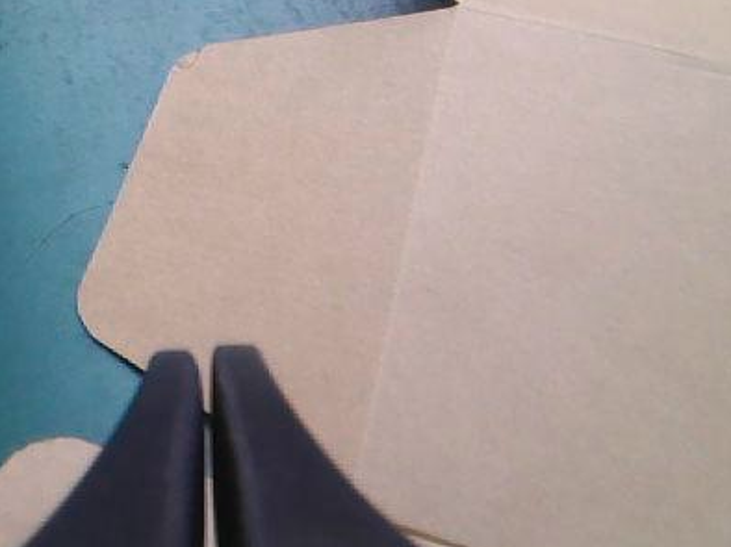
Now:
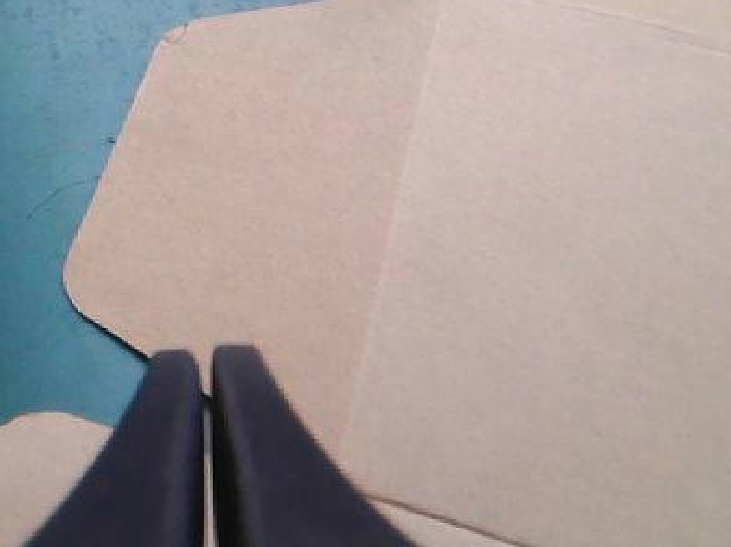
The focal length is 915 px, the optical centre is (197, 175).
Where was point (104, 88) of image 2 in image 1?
[118, 113]
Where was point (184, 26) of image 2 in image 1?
[197, 52]
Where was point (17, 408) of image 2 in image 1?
[32, 435]
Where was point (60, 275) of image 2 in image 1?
[74, 300]
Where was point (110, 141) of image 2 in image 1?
[124, 166]
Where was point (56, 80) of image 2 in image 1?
[70, 106]
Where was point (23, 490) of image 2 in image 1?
[37, 516]
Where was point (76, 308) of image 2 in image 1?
[91, 334]
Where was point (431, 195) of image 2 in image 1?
[443, 220]
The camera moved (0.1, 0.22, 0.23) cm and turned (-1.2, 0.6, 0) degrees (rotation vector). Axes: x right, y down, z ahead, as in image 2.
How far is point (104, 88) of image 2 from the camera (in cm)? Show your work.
Match in image 1: (118, 113)
Lens distortion: small
Without the rotation = (118, 113) rotated by (1.2, -0.6, 0) degrees = (108, 94)
Shift in y = 94 − 88 = 6 px, too small to triangulate
Estimated depth ≈ 34.3 cm
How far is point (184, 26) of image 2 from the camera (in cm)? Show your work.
Match in image 1: (197, 52)
Lens distortion: small
Without the rotation = (197, 52) rotated by (1.2, -0.6, 0) degrees = (187, 32)
Shift in y = 32 − 26 = 6 px, too small to triangulate
Estimated depth ≈ 36.3 cm
